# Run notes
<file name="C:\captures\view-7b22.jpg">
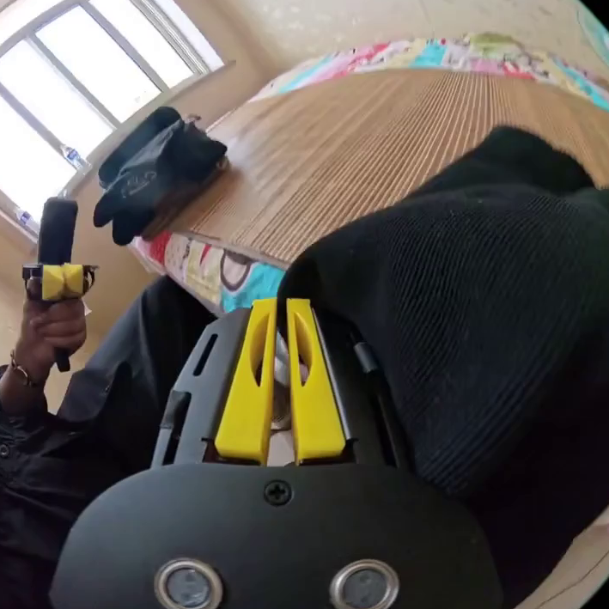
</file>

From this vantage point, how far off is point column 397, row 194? 27.8 centimeters
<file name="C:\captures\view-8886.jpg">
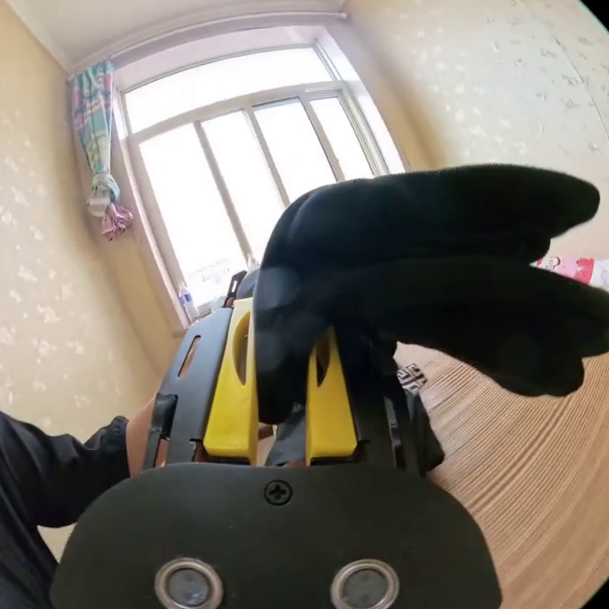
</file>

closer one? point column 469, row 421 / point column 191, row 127 Point column 469, row 421
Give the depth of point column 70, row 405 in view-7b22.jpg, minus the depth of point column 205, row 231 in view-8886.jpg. -133.5 centimeters
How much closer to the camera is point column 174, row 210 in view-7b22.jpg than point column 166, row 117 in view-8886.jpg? 89.1 centimeters
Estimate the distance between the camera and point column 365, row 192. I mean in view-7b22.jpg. 30.1 centimeters
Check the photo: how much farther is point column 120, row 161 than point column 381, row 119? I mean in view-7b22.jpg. 14.6 centimeters
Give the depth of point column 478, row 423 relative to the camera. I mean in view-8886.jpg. 26.9 centimeters
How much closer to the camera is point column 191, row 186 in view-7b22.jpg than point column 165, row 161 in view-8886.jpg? 96.1 centimeters
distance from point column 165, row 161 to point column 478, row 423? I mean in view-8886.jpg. 221.3 centimeters
